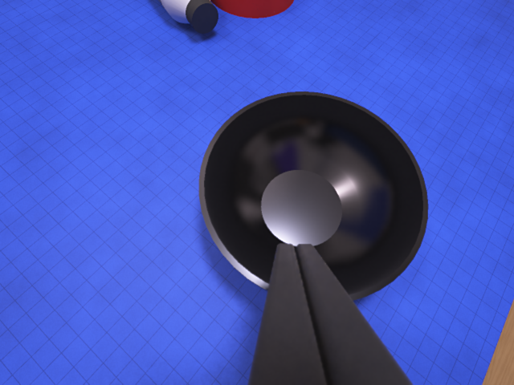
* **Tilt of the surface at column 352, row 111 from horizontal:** 86 degrees
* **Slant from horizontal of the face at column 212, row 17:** 90 degrees
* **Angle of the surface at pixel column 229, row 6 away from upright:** 0 degrees
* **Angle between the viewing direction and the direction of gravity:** 23 degrees
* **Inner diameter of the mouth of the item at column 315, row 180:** 15 centimetres
